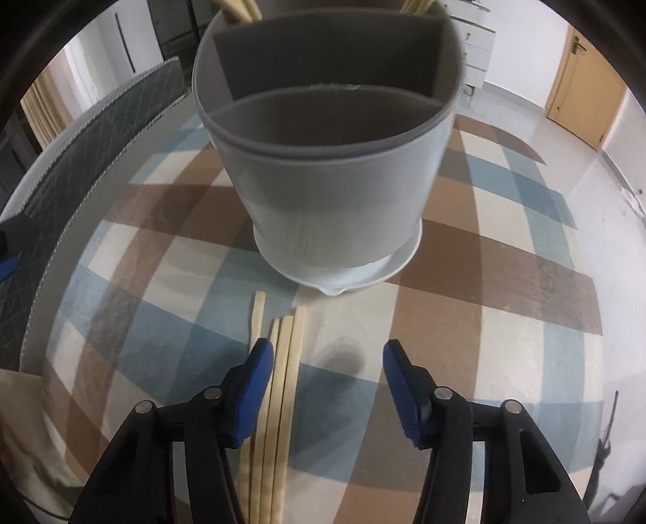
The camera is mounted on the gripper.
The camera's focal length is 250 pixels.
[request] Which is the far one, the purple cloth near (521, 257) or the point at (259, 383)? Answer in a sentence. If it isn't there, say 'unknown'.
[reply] unknown
[request] Point to the white dish, then give the depth in cm. If it isn't there, say 'unknown'.
[reply] (363, 274), 14 cm
[request] Does this frame include the grey holder? Yes or no?
[reply] yes
[request] How far is the checked cloth near (504, 281) from where the picture was taken, in cm? No need to be exact. Answer in a sentence. If it isn't there, say 'unknown'.
[reply] The depth is 15 cm.
[request] Which one is closer up, the point at (326, 109) or the point at (284, 337)? Tell me briefly.
[reply] Going with the point at (326, 109).
